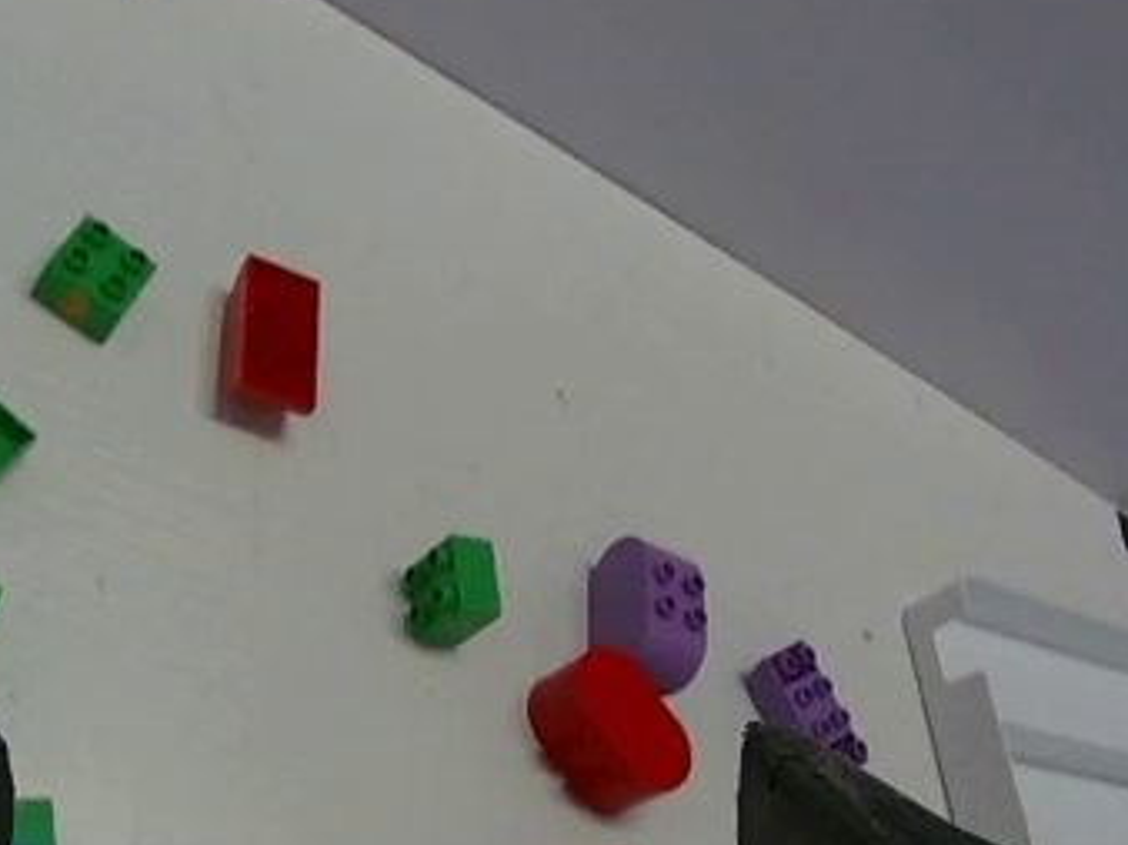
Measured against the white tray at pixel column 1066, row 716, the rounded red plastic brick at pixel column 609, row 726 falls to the left in the image.
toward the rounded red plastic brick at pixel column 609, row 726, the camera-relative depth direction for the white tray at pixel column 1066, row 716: closer
